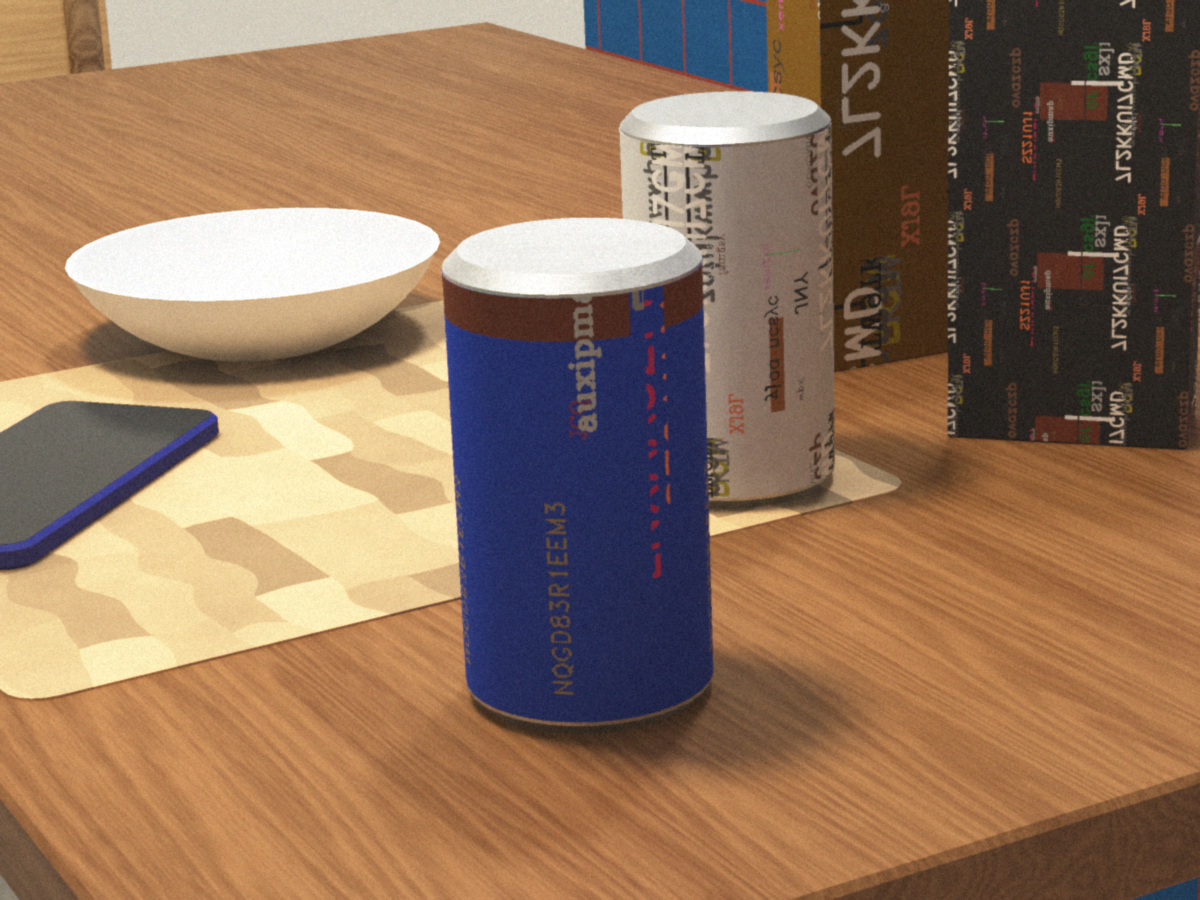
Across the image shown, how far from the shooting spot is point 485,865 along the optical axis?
0.604m

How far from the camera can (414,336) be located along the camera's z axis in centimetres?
102.9

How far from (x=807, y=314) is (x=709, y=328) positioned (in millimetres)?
32

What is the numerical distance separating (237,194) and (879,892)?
770 mm

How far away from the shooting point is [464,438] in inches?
25.94

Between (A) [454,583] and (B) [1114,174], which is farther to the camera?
(B) [1114,174]

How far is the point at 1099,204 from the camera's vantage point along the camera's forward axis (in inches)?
33.32

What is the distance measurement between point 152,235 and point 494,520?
457 millimetres

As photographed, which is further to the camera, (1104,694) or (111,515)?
(111,515)

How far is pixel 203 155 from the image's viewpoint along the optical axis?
1.380 m

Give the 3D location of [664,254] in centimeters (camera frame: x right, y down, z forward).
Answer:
(1.6, -4.8, 64.6)

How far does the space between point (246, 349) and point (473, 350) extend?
1.158ft

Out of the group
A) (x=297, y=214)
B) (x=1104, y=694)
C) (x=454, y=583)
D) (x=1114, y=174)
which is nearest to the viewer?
(x=1104, y=694)

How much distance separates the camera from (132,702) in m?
0.701

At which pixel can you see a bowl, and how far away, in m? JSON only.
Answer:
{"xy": [250, 270], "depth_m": 1.082}

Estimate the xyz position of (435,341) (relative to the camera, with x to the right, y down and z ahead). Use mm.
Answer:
(-64, -42, 1021)

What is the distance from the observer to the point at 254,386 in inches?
38.29

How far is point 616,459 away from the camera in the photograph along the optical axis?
644 millimetres
